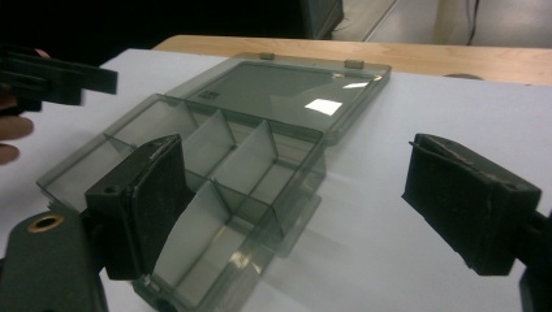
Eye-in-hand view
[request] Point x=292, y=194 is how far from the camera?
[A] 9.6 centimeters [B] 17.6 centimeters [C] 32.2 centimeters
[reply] [B]
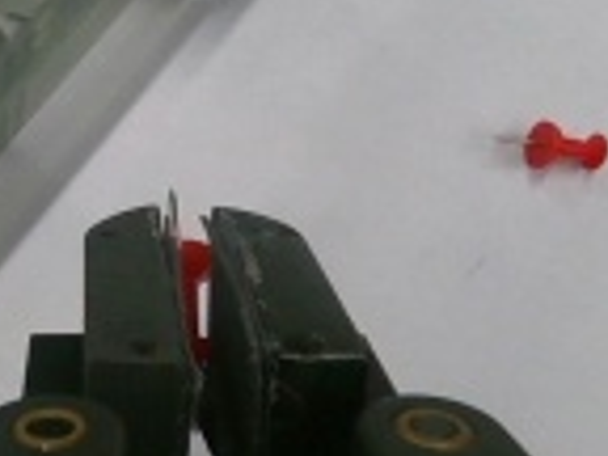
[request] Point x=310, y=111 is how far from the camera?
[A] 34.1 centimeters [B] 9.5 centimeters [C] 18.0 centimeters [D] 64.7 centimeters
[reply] [C]
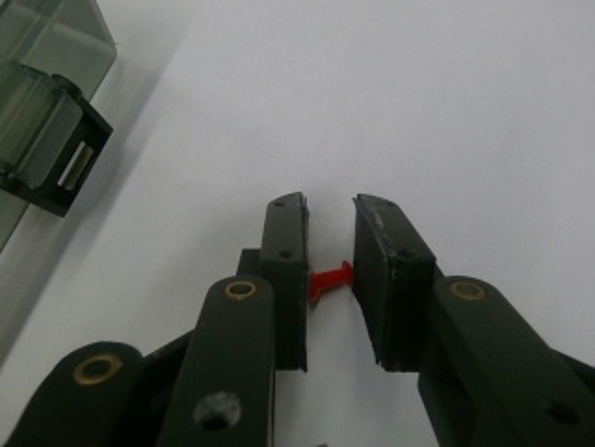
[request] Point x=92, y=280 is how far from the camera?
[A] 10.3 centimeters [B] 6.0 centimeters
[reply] [A]
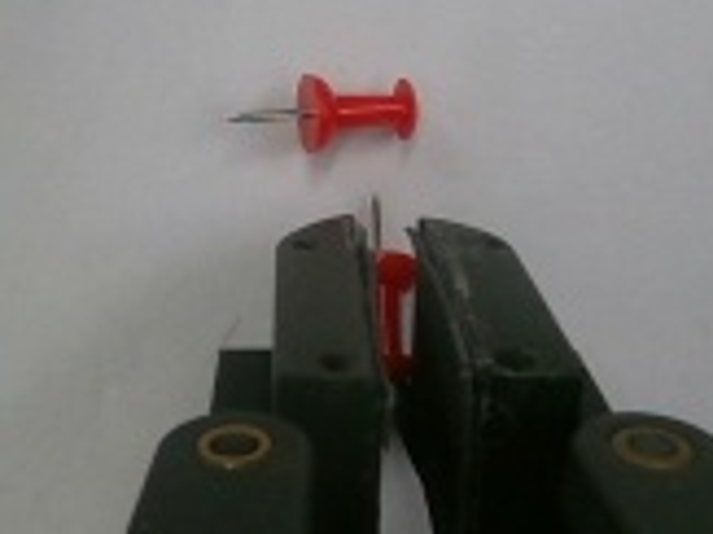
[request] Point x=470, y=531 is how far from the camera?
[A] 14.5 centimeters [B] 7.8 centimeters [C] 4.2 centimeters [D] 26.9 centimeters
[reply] [B]
